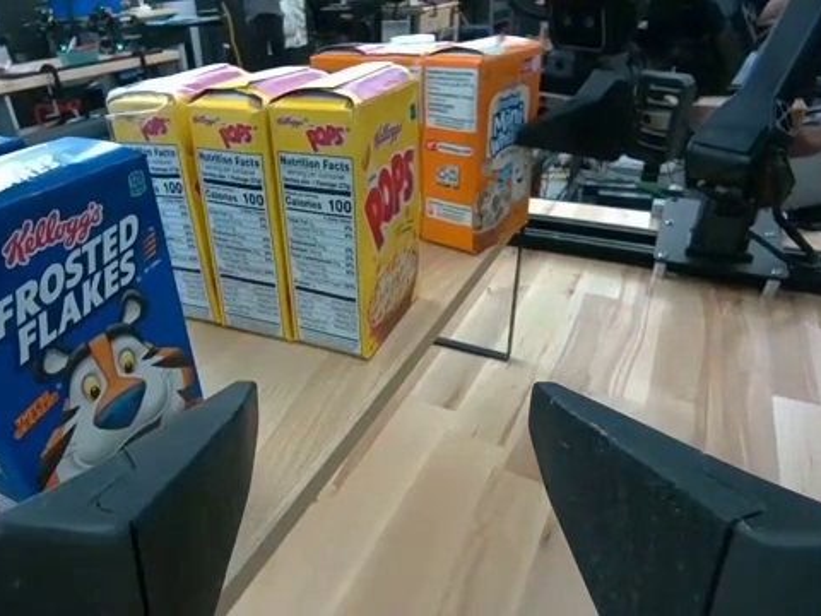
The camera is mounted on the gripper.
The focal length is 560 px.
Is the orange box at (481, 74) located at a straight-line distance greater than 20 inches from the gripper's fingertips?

Nope

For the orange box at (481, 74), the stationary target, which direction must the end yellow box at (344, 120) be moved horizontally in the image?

Right

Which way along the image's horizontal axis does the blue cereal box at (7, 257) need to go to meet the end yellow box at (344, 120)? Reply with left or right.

Right

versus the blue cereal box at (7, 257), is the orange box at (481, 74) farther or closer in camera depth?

Farther

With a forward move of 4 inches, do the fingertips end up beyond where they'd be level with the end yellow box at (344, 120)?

Nope

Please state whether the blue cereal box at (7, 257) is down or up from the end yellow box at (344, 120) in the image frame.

Down

